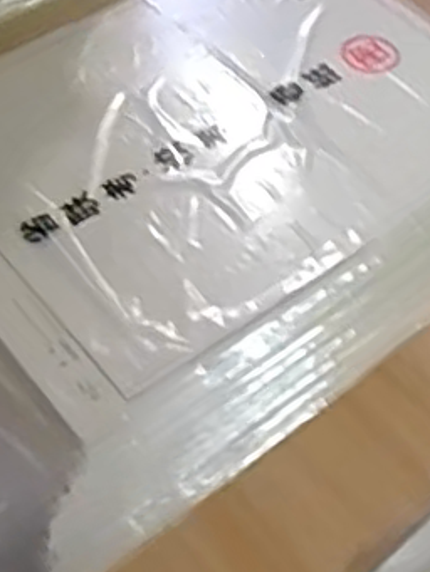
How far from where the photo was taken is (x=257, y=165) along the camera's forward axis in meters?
0.59

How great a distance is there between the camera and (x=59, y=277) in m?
0.54

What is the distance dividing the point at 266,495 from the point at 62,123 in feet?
1.00

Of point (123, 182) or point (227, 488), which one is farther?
point (227, 488)

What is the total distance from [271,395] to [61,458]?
0.20 m

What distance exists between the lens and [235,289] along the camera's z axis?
547 mm

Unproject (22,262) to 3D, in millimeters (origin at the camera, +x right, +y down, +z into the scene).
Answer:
(-109, -13, 542)

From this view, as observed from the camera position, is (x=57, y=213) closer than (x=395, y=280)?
Yes

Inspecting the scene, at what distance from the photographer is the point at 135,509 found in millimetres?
621

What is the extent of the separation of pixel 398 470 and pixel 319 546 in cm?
9.2

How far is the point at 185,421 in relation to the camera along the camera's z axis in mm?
568

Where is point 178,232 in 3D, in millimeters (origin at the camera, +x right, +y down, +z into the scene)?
(-22, -31, 567)

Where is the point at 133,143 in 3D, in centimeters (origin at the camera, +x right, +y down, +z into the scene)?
(-5.1, -8.8, 59.8)

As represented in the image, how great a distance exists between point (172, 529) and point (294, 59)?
0.34 metres

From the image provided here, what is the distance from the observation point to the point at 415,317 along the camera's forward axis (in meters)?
0.77

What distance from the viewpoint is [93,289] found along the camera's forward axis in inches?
21.09

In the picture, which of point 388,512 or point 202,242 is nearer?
point 202,242

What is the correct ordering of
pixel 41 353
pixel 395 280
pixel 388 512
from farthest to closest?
pixel 388 512 > pixel 395 280 > pixel 41 353

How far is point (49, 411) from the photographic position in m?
0.49

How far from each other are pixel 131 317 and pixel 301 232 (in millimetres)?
113

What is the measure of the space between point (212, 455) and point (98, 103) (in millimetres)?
247

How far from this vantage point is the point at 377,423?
762mm

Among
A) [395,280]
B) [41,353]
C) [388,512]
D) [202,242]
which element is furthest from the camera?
[388,512]
